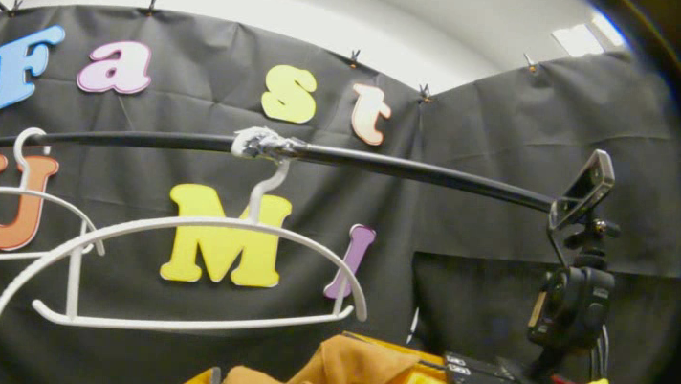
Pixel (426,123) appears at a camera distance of 1.174 metres.
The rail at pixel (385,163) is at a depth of 0.263 metres.
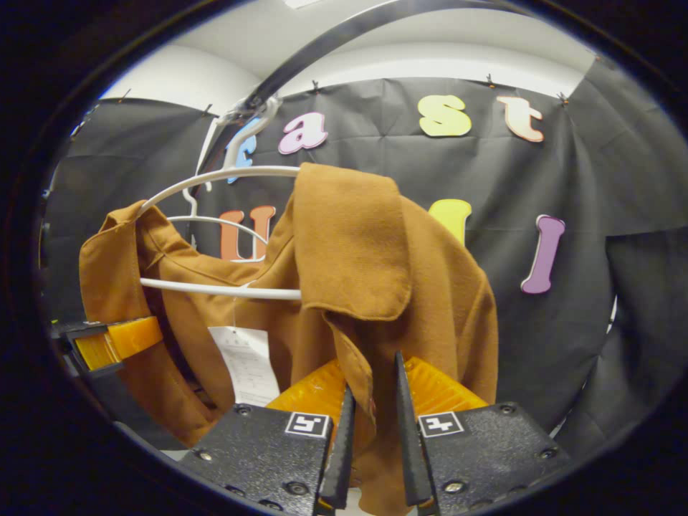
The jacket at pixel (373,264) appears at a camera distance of 0.110 metres.
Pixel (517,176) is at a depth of 0.560 metres.
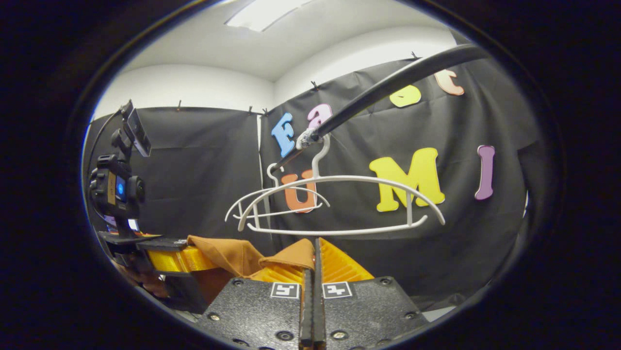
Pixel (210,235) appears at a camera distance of 0.981 metres.
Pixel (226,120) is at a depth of 1.114 metres.
